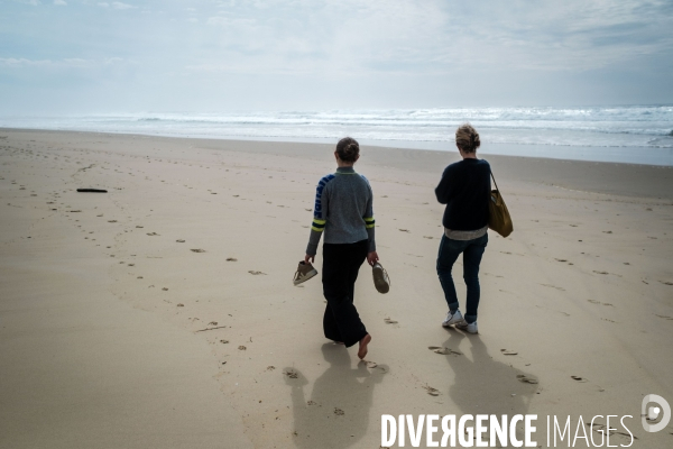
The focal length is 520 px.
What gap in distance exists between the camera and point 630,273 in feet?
18.8

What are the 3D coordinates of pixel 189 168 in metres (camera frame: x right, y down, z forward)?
(-3.60, -1.36, 12.80)

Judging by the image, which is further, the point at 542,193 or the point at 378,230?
the point at 542,193

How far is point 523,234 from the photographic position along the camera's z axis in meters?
7.39

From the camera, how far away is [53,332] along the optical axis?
367 centimetres

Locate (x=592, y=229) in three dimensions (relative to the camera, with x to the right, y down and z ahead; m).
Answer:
(3.79, 0.07, 7.75)

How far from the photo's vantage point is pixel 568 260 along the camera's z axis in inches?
242

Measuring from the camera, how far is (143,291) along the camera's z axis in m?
4.52

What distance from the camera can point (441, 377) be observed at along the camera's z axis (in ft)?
11.1

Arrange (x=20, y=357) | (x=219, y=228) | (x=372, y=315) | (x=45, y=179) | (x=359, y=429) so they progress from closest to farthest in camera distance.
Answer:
(x=359, y=429)
(x=20, y=357)
(x=372, y=315)
(x=219, y=228)
(x=45, y=179)

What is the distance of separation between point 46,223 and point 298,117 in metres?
49.9

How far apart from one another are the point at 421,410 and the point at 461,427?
249 mm

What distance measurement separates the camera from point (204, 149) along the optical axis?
19328mm

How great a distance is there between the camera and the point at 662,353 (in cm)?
383

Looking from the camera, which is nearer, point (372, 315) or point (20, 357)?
point (20, 357)

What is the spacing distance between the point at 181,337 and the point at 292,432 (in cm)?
134

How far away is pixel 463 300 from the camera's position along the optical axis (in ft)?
15.8

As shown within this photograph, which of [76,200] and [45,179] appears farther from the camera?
[45,179]

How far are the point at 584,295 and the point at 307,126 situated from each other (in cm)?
3671

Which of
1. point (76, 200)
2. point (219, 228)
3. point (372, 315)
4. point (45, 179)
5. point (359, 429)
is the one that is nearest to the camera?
point (359, 429)

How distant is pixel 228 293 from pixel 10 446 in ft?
7.27

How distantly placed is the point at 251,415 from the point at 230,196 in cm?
661

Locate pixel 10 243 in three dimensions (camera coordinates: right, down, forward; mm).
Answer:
(-3551, 202, 5711)
